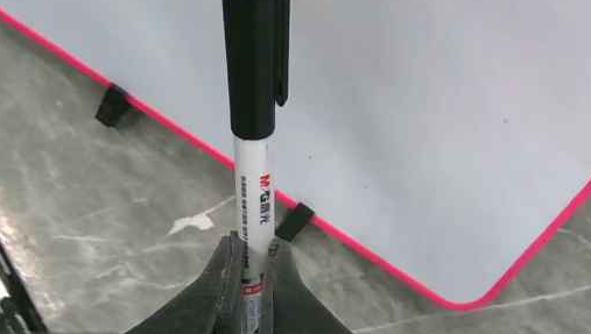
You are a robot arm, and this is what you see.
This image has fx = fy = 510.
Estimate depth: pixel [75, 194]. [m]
About 0.355 m from the camera.
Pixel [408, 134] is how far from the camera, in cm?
Somewhere near 32.1 cm.
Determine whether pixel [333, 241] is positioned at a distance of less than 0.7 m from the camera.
yes
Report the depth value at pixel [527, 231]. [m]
Approximately 0.324 m.
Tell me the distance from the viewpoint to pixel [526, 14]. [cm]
Maybe 29.1 cm.
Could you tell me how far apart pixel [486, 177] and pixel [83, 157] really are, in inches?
roughly 10.9 in
